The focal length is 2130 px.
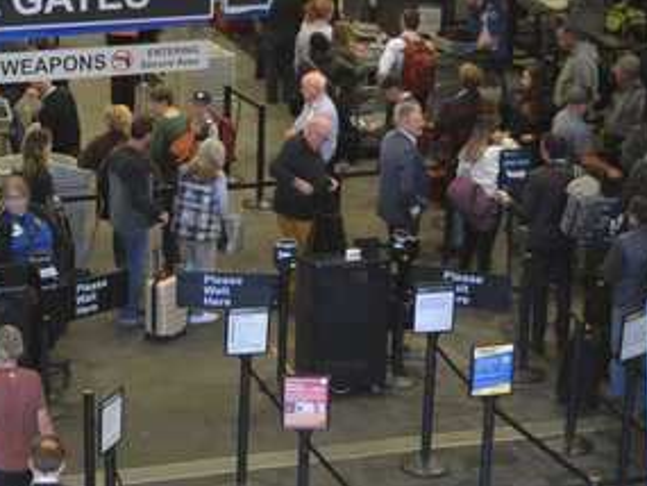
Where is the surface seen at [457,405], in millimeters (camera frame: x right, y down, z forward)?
(853, 1037, 13698)

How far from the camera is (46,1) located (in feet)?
38.2

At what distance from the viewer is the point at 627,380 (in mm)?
11914

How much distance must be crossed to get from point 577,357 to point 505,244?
4.61 m

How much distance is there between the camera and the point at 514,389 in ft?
45.5

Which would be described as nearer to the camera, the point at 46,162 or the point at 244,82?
the point at 46,162

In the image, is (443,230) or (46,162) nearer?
(46,162)

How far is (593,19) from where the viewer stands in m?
24.4

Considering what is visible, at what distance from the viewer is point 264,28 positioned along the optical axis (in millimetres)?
22328

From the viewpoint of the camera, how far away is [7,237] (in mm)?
13525

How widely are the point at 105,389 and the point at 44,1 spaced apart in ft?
10.4

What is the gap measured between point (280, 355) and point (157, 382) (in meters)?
1.26

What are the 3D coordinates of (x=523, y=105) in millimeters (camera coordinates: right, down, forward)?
(1751, -1204, 19133)

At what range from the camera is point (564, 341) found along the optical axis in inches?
542

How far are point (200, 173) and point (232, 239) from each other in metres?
0.89

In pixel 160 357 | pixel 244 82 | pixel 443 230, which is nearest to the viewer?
pixel 160 357

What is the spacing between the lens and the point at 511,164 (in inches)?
622

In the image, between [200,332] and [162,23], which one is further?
[200,332]

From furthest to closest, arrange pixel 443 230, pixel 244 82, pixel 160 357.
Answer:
1. pixel 244 82
2. pixel 443 230
3. pixel 160 357

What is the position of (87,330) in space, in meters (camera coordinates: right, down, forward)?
(-1.66, 0.61, 14.93)

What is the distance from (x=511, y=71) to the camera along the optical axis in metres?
23.0

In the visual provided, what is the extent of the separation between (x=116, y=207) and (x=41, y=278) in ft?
5.08

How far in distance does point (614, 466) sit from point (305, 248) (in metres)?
3.31
